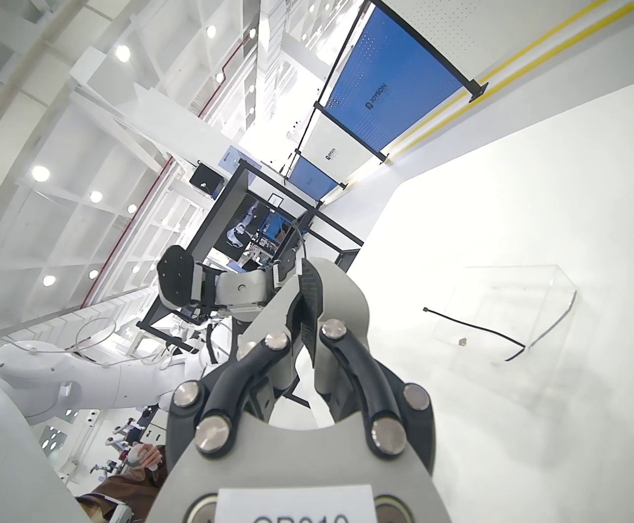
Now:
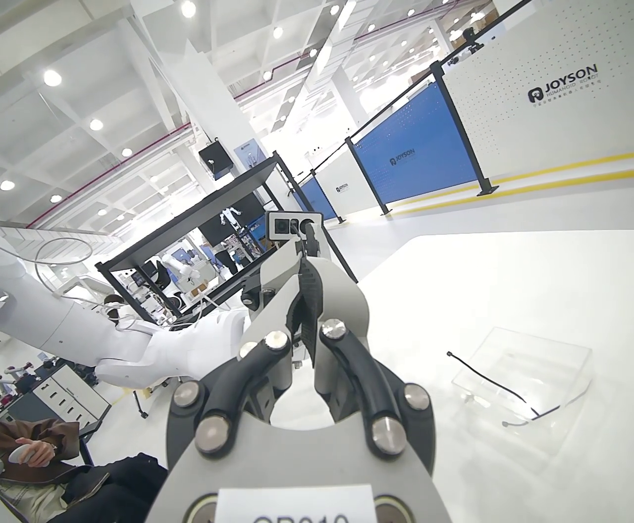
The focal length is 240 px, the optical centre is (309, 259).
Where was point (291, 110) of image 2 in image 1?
[256, 99]
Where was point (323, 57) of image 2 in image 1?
[263, 32]
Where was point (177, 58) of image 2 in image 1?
[133, 104]
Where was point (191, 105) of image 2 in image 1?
[164, 141]
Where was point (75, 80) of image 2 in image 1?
[60, 166]
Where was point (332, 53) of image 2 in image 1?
[271, 24]
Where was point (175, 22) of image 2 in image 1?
[116, 72]
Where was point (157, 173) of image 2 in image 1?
[165, 214]
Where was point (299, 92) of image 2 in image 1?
[256, 78]
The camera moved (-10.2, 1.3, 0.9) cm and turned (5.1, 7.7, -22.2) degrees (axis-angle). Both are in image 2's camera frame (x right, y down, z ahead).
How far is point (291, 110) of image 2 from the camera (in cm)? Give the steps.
Same point in image 1: (256, 99)
Lens distortion: too large to triangulate
Estimated depth ≈ 504.8 cm
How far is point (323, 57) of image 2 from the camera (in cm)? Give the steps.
Same point in image 1: (263, 32)
Lens distortion: too large to triangulate
Estimated depth ≈ 430.0 cm
